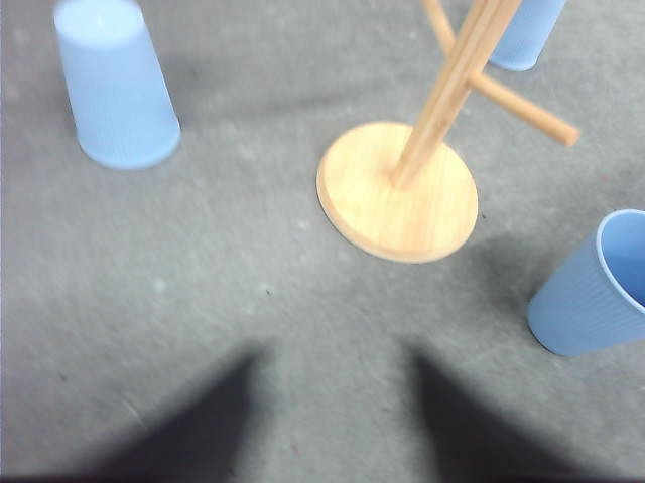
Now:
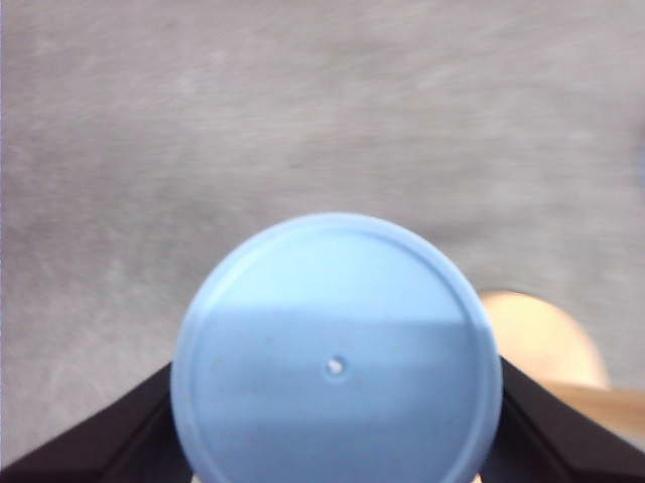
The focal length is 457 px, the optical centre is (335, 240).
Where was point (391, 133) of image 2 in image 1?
[265, 52]
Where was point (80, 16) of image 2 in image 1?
[44, 24]
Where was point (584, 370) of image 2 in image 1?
[447, 162]
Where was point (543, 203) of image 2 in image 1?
[394, 76]
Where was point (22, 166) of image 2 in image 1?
[14, 97]
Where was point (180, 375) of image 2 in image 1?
moved
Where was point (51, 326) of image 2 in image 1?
[37, 173]
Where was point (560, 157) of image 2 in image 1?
[401, 49]
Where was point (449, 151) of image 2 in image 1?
[311, 56]
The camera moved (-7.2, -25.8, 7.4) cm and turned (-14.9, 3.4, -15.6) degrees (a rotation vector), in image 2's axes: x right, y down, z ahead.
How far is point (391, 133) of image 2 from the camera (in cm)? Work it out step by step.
In image 1: (265, 52)
Lens distortion: small
Corrected for the turn = (265, 52) rotated by (14.9, -3.4, 15.6) degrees = (304, -128)
Parallax in y = -128 - 133 = -261 px
Pixels from centre = -128 - 240 = -368 px
Depth = (focal length * move down - pixels from centre * move ahead) / parallax = (457 * (-25.8) - (-368) * 7.4) / (-261) = (-11790.6 - (-2723.2)) / (-261) = -9067.4 / (-261) = 34.7 cm
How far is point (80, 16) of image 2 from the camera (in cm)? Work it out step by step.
In image 1: (44, 24)
Lens distortion: small
Corrected for the turn = (44, 24) rotated by (14.9, -3.4, 15.6) degrees = (42, -261)
Parallax in y = -261 - 16 = -277 px
Pixels from centre = -261 - 240 = -501 px
Depth = (focal length * move down - pixels from centre * move ahead) / parallax = (457 * (-25.8) - (-501) * 7.4) / (-277) = (-11790.6 - (-3707.4)) / (-277) = -8083.2 / (-277) = 29.2 cm
